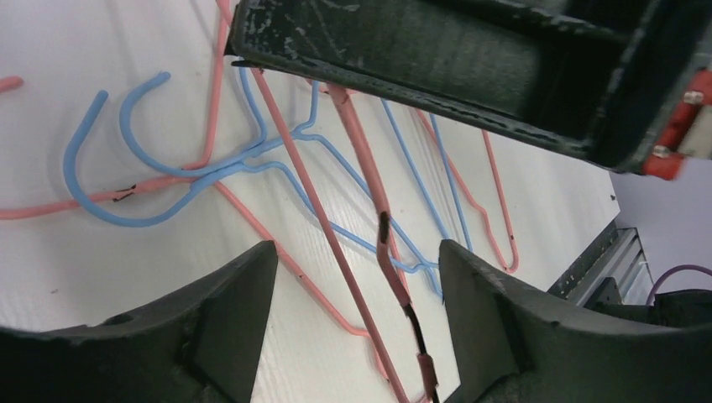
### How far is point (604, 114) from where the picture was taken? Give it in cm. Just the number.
7

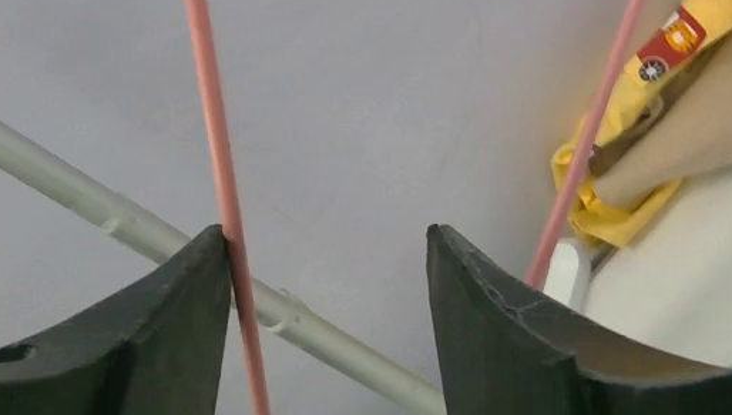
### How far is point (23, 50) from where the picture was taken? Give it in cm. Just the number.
41

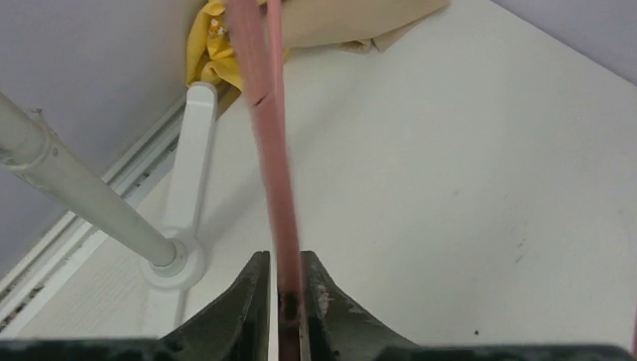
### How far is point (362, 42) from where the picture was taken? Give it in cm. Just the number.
50

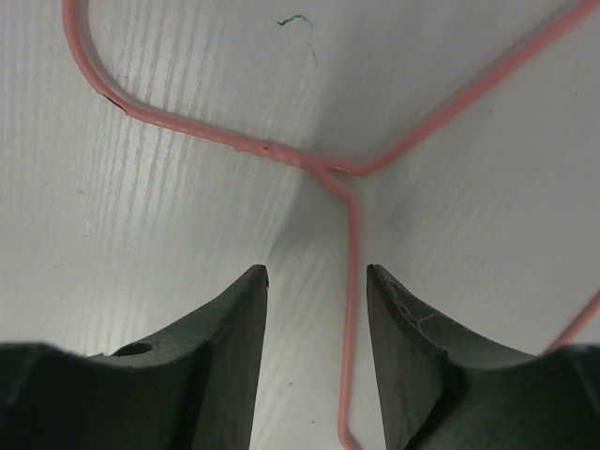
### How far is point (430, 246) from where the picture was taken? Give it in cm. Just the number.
16

